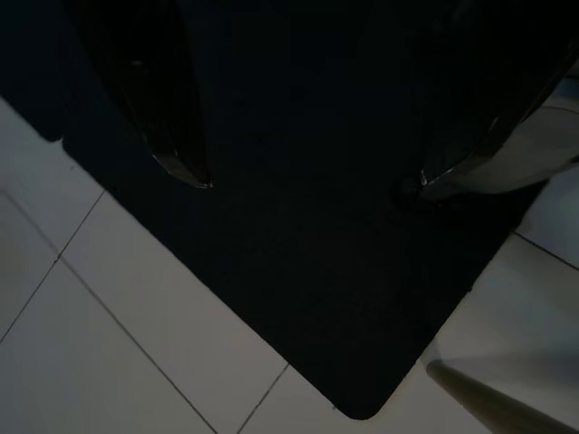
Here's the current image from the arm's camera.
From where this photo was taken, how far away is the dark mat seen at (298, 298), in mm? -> 621 millimeters
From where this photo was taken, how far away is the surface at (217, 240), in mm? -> 682 millimeters
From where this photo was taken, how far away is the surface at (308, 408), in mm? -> 588 millimeters
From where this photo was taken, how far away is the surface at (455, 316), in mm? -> 554 millimeters
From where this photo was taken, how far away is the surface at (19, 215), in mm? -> 851 millimeters
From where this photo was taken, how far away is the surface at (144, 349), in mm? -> 691 millimeters
